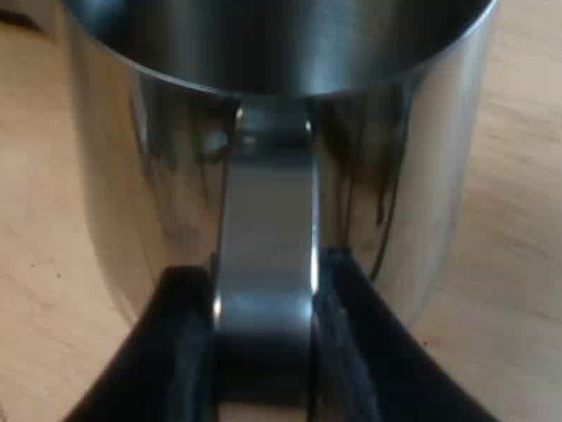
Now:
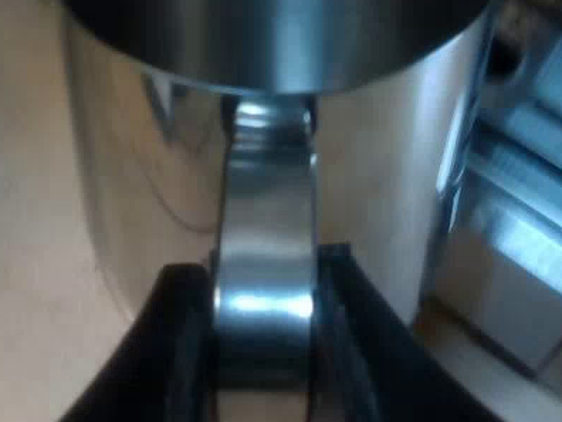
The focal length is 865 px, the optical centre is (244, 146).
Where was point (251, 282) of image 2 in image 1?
moved
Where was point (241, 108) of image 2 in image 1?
moved
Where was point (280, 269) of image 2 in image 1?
moved
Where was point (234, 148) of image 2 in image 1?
moved
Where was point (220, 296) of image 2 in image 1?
moved
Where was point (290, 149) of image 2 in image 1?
moved
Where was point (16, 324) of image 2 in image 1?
out of view
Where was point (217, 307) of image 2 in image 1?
moved
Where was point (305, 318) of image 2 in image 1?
moved
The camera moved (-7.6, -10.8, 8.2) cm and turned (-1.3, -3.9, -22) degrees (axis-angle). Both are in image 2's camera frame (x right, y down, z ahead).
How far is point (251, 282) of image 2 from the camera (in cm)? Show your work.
Same point in image 1: it moved, so can't triangulate
Depth ≈ 10.4 cm
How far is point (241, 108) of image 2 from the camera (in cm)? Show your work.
Same point in image 1: it moved, so can't triangulate
Depth ≈ 13.5 cm
